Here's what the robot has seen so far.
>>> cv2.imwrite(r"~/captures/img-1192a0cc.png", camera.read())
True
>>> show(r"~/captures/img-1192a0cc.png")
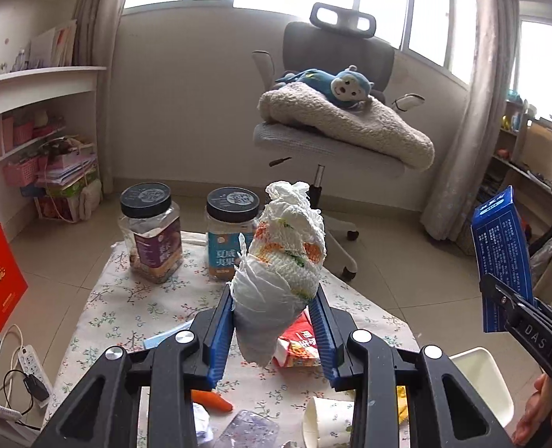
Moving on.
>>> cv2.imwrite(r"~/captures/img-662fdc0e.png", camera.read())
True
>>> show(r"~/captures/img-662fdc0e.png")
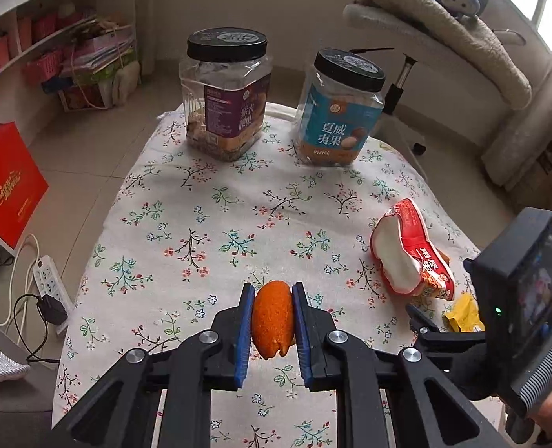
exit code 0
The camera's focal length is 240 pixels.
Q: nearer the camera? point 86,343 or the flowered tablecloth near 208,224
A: point 86,343
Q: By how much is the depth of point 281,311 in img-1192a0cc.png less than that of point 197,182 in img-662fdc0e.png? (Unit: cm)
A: 19.2
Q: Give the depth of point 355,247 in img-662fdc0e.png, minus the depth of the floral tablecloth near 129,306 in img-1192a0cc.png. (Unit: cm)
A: -7.0
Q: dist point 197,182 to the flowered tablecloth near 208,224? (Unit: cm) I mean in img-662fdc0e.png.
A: 6.2
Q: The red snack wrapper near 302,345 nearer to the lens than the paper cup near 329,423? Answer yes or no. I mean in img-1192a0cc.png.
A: No.
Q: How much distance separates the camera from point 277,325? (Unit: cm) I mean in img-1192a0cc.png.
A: 10.4
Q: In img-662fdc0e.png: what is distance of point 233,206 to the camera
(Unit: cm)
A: 28.6
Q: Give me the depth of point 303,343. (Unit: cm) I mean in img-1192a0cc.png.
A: 32.5
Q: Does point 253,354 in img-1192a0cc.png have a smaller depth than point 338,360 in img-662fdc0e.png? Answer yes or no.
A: No.
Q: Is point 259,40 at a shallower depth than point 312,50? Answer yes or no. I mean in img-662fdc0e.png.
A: Yes.
